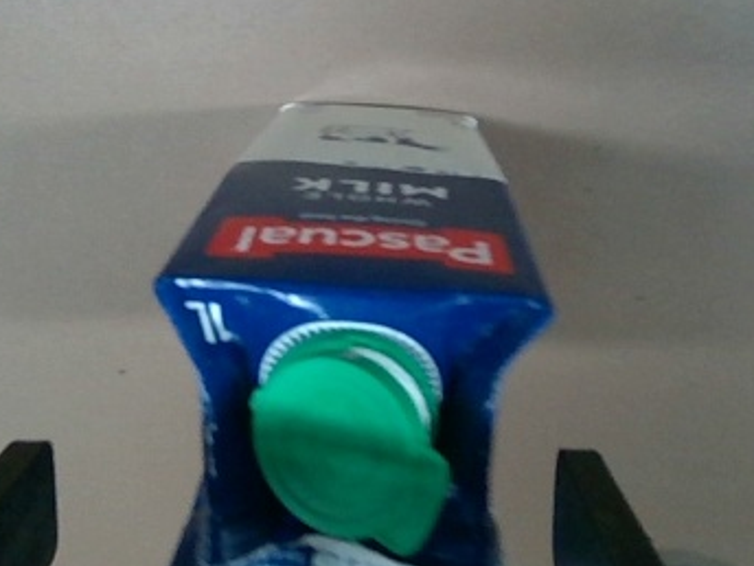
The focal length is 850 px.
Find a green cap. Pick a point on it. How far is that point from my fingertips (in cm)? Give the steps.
Where the fingertips would meet: pixel (306, 495), depth ~ 16.4 cm
Green cap: pixel (345, 404), depth ~ 13.6 cm
Forward = object depth - fingertip depth = 13.6 - 16.4 = -2.8 cm
Right of the fingertips ~ 0.8 cm
Down from the fingertips ~ -2.5 cm
Distance = sqrt(forward**2 + right**2 + down**2) = sqrt((-2.8)**2 + 0.8**2 + (-2.5)**2) = 3.8 cm
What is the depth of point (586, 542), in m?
0.128
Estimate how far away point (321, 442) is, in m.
0.138
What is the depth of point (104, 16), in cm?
32.6
